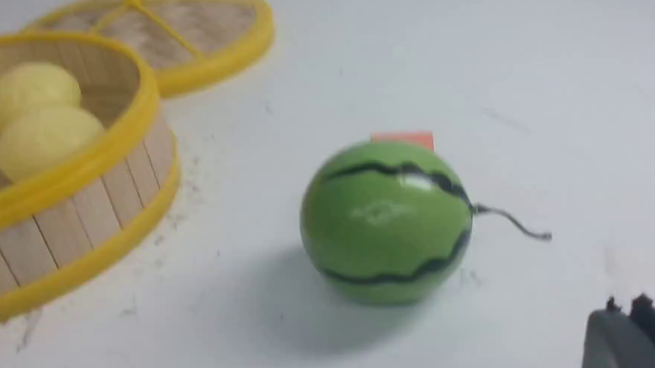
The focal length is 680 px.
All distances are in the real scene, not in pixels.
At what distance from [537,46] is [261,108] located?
21.5 cm

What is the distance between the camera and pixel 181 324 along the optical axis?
1.041 feet

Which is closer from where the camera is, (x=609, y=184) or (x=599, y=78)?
(x=609, y=184)

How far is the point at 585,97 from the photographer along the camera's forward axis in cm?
44.5

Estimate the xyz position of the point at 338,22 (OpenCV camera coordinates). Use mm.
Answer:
(10, -141, 595)

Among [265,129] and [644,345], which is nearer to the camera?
[644,345]

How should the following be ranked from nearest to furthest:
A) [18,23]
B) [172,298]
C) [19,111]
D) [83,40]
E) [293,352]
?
[293,352], [172,298], [19,111], [83,40], [18,23]

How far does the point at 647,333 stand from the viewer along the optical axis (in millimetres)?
97

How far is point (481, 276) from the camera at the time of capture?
31.8 centimetres

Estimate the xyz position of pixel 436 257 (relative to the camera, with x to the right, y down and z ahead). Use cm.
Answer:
(4.4, 3.0, 27.5)

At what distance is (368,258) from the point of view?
272 millimetres

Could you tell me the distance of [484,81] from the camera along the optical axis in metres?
0.479

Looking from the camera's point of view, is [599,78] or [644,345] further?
[599,78]

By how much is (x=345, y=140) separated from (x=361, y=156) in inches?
6.14

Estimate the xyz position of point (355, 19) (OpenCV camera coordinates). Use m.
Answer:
(0.025, -0.143, 0.593)

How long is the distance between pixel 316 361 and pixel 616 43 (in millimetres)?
354

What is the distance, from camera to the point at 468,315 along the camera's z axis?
299 mm

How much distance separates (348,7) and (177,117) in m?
0.211

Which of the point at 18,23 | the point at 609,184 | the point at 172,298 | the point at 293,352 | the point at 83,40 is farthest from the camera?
the point at 18,23

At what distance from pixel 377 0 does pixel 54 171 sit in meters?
0.383

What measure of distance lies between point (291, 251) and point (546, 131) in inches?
7.16

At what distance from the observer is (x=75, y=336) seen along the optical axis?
319 millimetres

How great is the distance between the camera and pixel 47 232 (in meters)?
0.324
